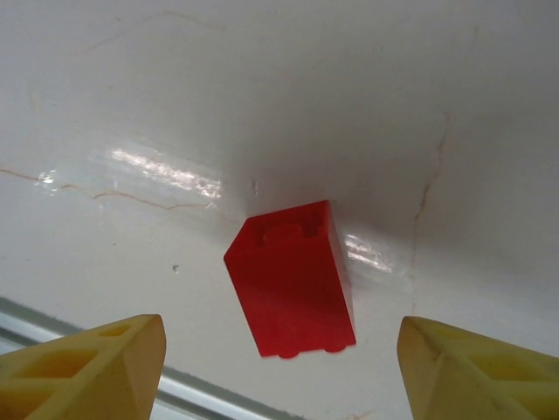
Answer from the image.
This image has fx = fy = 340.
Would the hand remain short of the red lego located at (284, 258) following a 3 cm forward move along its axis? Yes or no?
no

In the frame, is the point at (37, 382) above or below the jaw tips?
below

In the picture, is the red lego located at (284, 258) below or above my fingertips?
above

